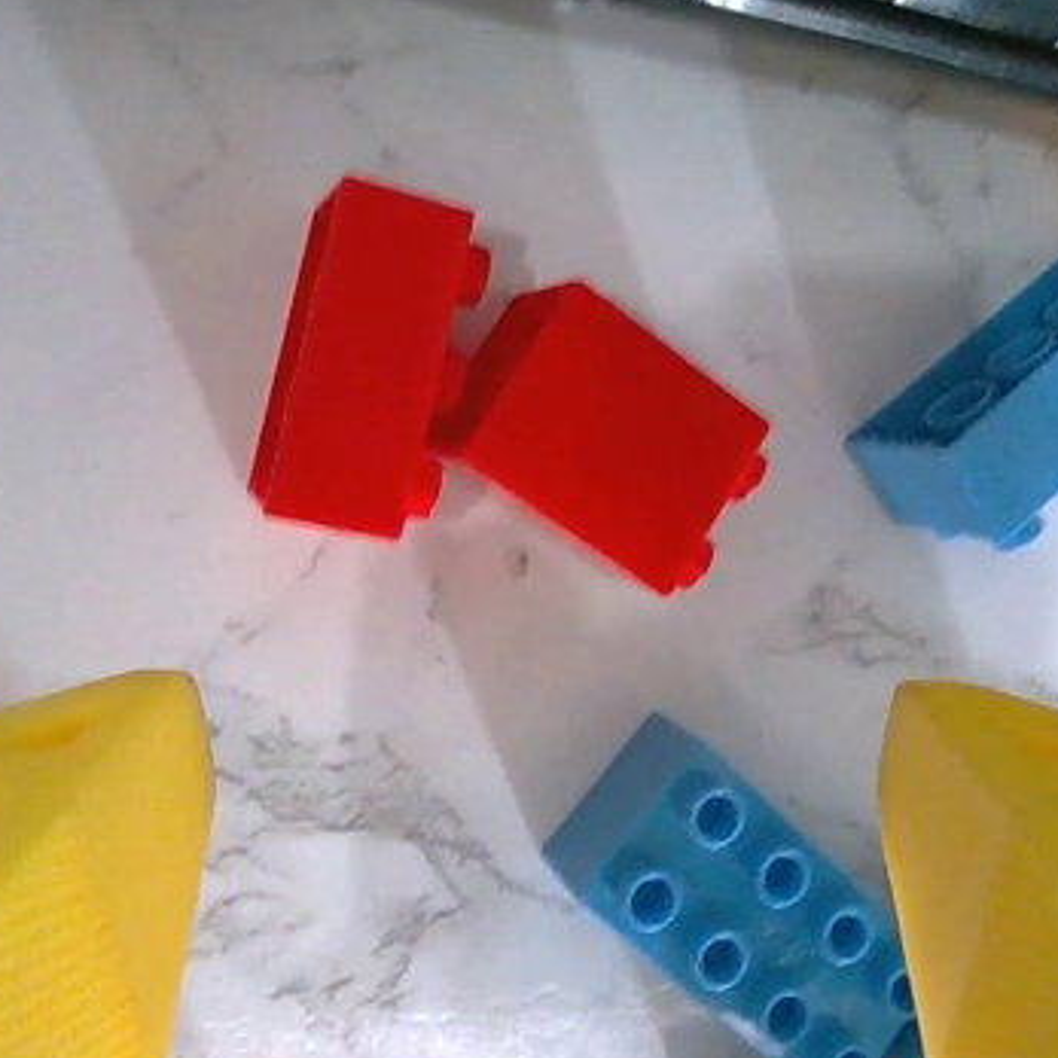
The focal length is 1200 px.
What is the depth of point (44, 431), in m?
0.18
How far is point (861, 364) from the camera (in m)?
0.22
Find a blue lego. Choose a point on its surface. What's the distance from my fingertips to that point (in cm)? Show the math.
Where the fingertips would meet: pixel (547, 739), depth ≈ 9.5 cm
Blue lego: pixel (672, 846), depth ≈ 18.8 cm
Forward = object depth - fingertip depth = 18.8 - 9.5 = 9.3 cm
Right of the fingertips ≈ 2.1 cm
Down from the fingertips ≈ 4.6 cm
Distance = sqrt(forward^2 + right^2 + down^2) = sqrt(9.3^2 + 2.1^2 + 4.6^2) = 10.6 cm
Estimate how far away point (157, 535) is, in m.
0.18
